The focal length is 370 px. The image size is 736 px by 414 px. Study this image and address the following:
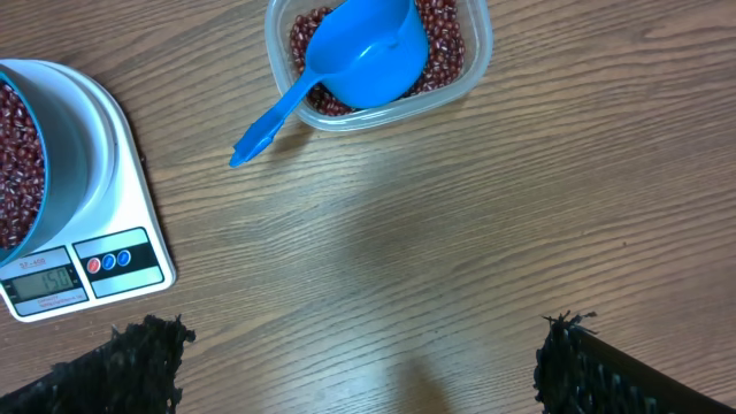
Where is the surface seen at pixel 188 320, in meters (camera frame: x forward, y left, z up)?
(0.359, 0.171, -0.112)

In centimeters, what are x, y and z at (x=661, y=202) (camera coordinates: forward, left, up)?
(35.5, -28.5, 0.2)

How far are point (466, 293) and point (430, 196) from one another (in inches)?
3.98

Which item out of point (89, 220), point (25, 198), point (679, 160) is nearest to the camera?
point (25, 198)

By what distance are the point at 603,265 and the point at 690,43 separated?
22.0cm

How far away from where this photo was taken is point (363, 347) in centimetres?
36.3

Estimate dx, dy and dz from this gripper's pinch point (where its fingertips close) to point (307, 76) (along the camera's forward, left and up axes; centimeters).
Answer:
(16.3, 3.9, 12.4)

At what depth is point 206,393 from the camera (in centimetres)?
36.6

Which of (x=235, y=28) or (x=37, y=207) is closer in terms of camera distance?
(x=37, y=207)

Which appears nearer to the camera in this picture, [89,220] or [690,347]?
[89,220]

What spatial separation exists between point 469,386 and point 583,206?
0.208m

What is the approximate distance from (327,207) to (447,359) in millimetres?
190

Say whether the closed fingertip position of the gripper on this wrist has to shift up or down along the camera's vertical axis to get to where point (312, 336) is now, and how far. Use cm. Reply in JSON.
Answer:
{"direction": "down", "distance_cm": 9.3}

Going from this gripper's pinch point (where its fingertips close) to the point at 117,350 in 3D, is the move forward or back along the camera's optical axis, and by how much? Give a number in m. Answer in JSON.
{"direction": "back", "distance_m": 0.022}

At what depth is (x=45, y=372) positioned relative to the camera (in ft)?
1.187

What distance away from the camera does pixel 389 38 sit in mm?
237

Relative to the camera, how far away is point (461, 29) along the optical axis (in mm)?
294

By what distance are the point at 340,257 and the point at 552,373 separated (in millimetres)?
272

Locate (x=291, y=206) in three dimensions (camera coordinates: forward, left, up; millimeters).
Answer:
(351, 69, -1)

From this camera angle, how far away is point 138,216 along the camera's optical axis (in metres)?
0.328

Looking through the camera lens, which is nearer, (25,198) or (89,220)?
(25,198)

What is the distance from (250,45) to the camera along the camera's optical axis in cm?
33.7

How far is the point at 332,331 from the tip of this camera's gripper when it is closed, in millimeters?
283

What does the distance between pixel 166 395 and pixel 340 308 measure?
277 mm

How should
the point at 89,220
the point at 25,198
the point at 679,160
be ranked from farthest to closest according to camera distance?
the point at 679,160 → the point at 89,220 → the point at 25,198

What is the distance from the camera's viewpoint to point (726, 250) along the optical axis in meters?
0.359

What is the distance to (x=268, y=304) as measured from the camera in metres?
0.359
